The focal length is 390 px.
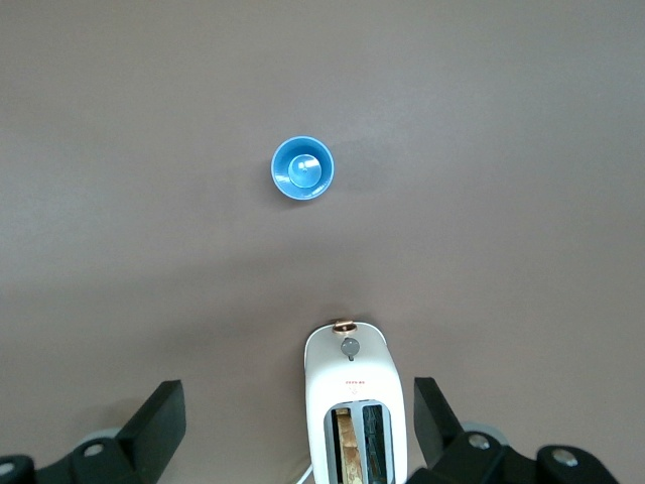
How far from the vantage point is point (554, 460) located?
9.4 cm

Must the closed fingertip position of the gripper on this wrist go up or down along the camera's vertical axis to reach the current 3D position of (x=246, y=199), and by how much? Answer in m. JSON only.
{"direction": "up", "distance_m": 0.131}

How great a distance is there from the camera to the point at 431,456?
12.4cm

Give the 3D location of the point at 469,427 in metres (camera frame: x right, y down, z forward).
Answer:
(0.255, 0.325, 0.686)

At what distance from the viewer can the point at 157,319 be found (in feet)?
2.15

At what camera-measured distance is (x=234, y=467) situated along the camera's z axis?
0.70m

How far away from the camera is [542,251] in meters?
0.64

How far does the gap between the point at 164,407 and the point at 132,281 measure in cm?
56.7

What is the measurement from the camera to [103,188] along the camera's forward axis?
62.0 cm

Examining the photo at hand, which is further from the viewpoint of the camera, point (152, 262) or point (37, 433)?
point (37, 433)

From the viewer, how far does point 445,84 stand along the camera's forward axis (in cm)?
60.2

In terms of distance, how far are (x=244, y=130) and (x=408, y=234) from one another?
31.0 cm

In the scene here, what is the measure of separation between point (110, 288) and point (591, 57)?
0.85 meters

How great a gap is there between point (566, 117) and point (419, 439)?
25.18 inches

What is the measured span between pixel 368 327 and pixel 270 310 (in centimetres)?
16.4

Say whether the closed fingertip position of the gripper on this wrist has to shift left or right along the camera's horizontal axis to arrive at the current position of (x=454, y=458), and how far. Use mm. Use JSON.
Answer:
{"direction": "right", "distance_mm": 44}

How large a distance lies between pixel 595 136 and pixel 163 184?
69.2cm

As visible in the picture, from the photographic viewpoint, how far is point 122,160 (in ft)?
2.01

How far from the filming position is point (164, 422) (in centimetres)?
13.5

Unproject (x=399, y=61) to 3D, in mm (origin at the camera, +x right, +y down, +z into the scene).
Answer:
(115, -281, 596)

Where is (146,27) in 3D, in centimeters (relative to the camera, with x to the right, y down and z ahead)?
(-27.0, -32.7, 58.5)

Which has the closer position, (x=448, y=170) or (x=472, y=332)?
(x=448, y=170)

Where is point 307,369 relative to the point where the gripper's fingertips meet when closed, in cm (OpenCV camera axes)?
(-1.5, 12.7, 41.5)

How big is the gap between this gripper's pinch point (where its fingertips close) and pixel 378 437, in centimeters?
42.8
